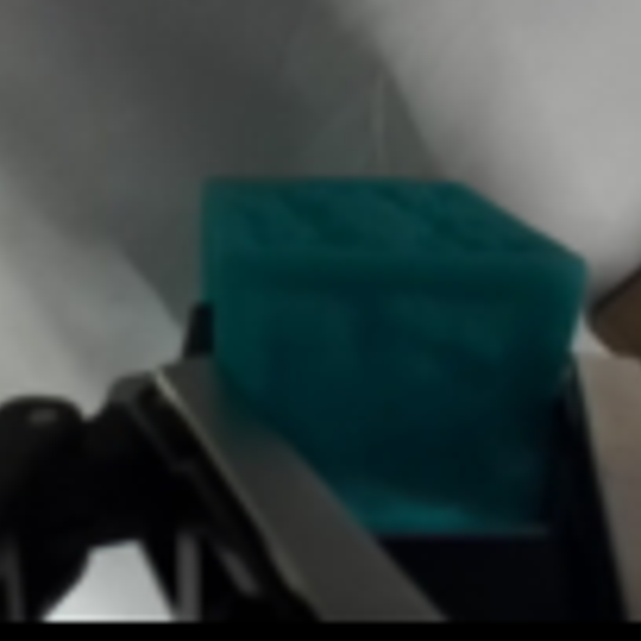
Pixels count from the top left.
nearest pick (point [361, 367], point [21, 373])	point [361, 367]
camera range to point [160, 9]	15.8cm
shallower of point [53, 28] and point [575, 367]	point [575, 367]
range to point [28, 72]	15.8cm
